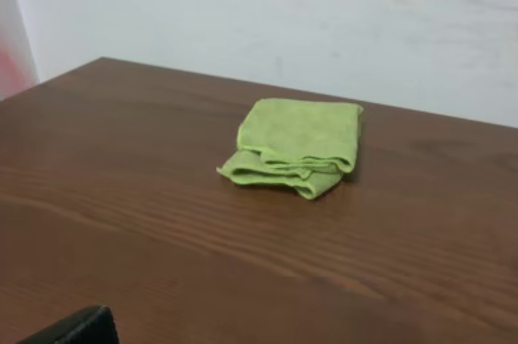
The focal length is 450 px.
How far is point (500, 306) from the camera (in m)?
0.33
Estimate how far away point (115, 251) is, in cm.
35.0
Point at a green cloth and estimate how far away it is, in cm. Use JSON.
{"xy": [298, 135], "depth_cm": 45.0}
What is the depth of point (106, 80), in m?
0.64
